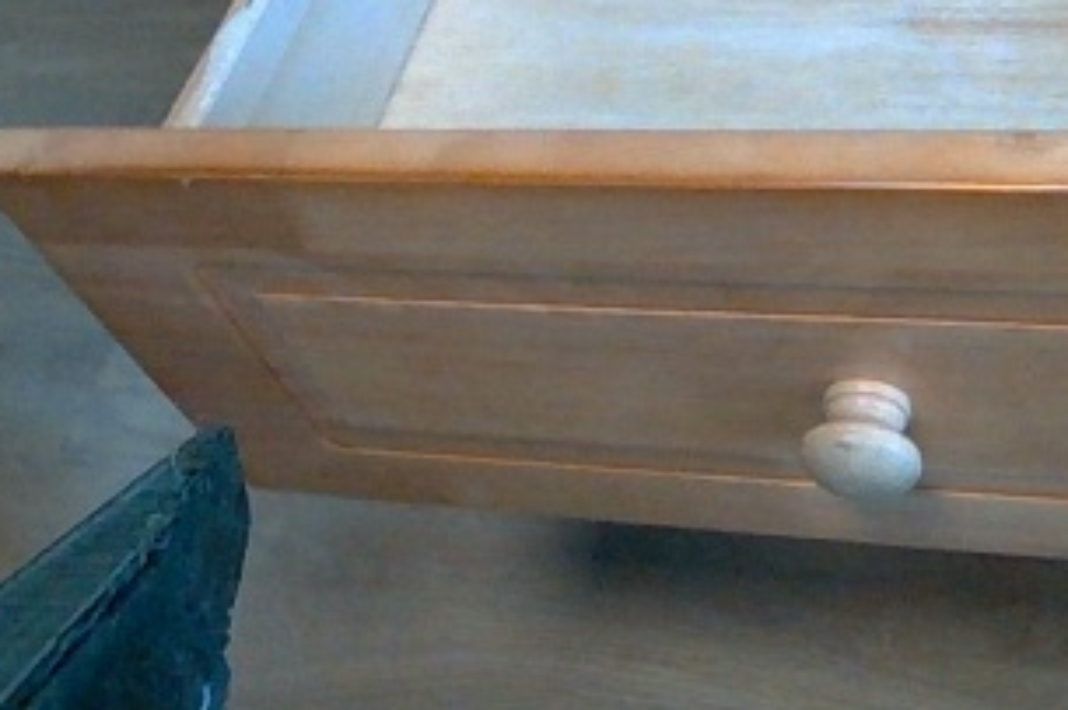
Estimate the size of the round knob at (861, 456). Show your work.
Physical size ~ 2.3 cm
Edge pixels: (861, 382), (861, 498)
Size in pixels = 498 - 382 = 116 px
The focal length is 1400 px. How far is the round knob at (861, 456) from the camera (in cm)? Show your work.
Distance from the camera = focal length * physical size / size in pixels = 1400 * 2.3 / 116 = 27.8 cm
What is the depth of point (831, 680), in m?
0.593
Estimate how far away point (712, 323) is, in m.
0.284
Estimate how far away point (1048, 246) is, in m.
0.246
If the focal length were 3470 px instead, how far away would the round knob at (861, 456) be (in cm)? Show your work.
Distance from the camera = focal length * physical size / size in pixels = 3470 * 2.3 / 116 = 68.8 cm
